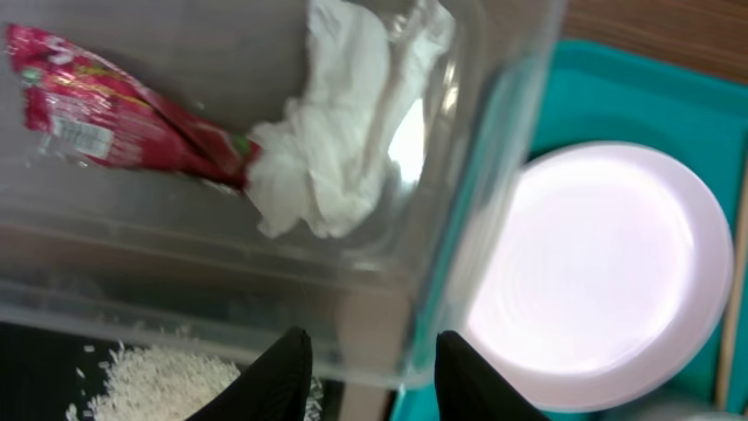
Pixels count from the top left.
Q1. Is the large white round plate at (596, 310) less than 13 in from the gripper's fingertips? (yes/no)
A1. Yes

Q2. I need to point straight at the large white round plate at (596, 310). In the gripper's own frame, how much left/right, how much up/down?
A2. 6.3 in to the right; 4.3 in down

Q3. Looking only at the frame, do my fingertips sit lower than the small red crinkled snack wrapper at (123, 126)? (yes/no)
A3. Yes

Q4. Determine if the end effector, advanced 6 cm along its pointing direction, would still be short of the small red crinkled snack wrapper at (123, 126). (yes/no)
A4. Yes

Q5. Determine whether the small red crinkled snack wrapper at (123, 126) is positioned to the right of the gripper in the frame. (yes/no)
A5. No

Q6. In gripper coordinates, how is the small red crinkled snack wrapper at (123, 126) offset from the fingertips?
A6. 5.2 in to the left; 1.0 in up; 5.0 in forward

